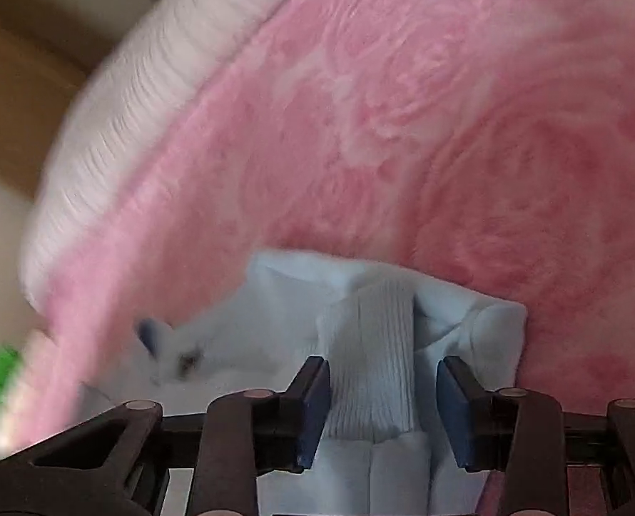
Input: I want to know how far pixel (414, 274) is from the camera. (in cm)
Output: The camera is 14.6 centimetres from pixel (414, 274).
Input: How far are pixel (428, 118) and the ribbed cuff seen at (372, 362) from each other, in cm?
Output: Somewhere around 11.8 centimetres.
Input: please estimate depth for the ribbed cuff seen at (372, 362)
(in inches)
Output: It's about 5.4 inches away.
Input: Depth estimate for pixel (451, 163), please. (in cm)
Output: Roughly 18.6 centimetres from the viewpoint.
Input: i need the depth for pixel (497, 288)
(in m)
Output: It's 0.143 metres away.
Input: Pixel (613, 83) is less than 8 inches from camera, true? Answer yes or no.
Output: yes
